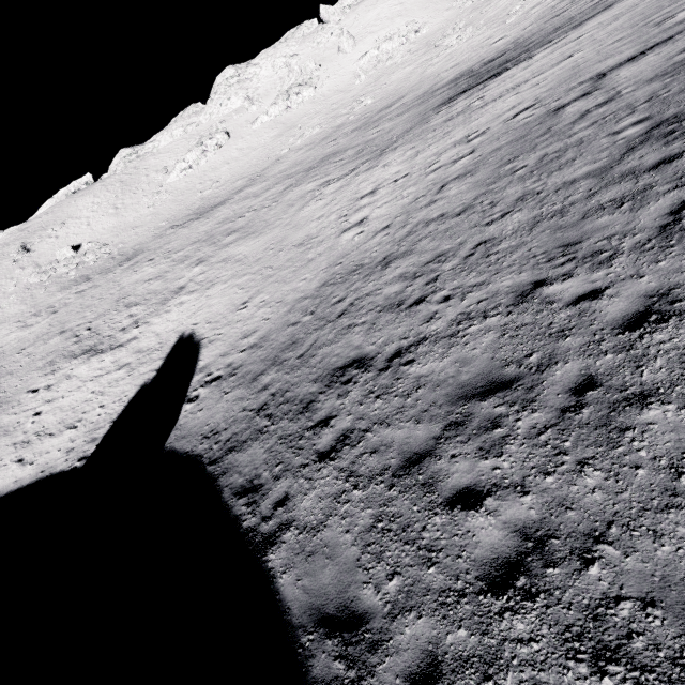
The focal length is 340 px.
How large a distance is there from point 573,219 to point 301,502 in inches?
340

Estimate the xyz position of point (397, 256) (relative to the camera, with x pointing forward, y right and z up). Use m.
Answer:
(12.54, 2.02, 3.15)

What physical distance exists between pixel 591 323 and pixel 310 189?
25298mm

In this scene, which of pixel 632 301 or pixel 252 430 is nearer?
pixel 632 301

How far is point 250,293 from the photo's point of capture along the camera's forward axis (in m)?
19.6

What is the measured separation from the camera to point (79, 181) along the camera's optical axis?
6406cm

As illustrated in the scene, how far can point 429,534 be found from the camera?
190 inches

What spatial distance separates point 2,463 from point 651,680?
26176 mm

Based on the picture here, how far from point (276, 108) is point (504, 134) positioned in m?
50.8

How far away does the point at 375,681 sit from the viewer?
3.96m

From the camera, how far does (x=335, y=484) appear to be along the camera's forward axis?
6.68m

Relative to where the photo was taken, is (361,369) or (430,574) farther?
(361,369)

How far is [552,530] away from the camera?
13.0 feet

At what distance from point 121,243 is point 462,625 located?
5366 cm

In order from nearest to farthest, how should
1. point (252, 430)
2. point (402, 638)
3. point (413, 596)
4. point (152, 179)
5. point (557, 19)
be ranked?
point (402, 638), point (413, 596), point (252, 430), point (557, 19), point (152, 179)

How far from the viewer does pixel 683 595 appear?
302 centimetres

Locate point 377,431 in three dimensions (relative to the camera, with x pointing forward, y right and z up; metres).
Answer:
(7.03, 0.71, -1.83)

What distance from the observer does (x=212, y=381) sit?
15008 millimetres

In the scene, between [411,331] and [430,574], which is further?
[411,331]

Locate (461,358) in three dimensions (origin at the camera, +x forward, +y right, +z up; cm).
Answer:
(701, 244, -32)

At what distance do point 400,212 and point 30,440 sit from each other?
23.3 m

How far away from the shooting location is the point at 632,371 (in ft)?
15.4

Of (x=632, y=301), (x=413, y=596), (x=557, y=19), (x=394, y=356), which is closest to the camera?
(x=413, y=596)
